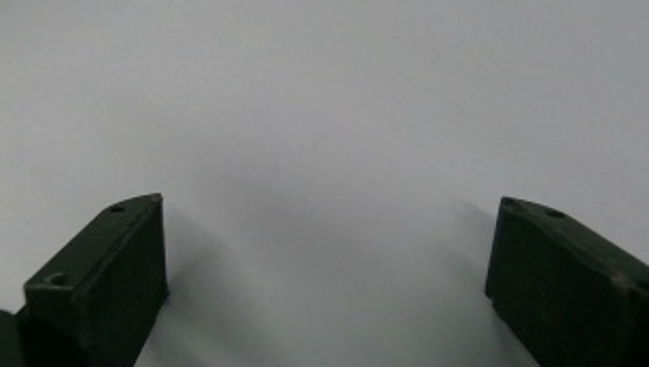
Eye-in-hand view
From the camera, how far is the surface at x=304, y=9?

Depth: 0.150 meters.

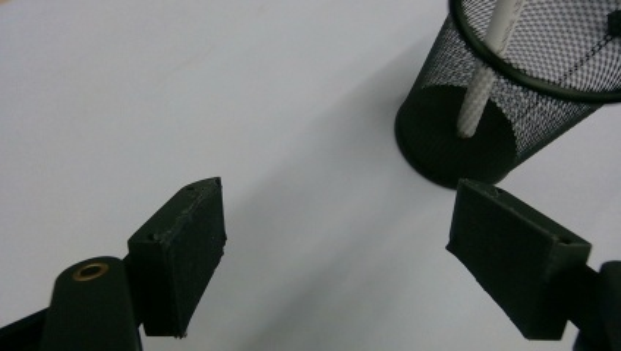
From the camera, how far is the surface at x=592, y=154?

Depth: 0.218 meters.

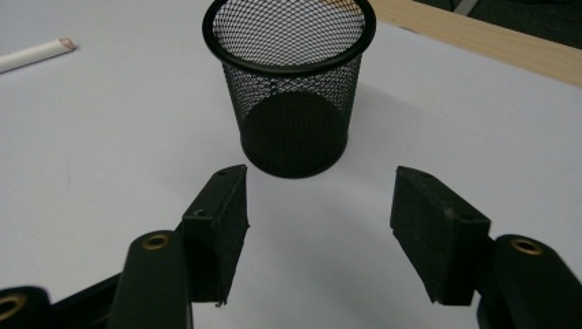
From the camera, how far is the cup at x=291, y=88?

Depth: 0.150 meters.

